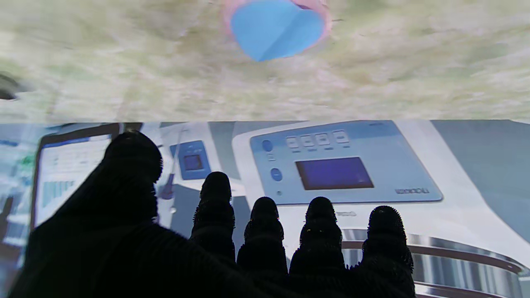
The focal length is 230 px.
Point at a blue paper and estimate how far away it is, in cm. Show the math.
Pixel: (277, 29)
Edge pixels: (234, 35), (323, 20)
Size in the image = sqrt((323 - 234)^2 + (35 - 20)^2) = 90 px
Actual size ≈ 7.7 cm
Distance = focal length * actual size / size in the image = 230 * 7.7 / 90 = 19.7 cm
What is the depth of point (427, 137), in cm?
43.7
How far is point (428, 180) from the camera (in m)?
0.419
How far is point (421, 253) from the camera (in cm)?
39.2
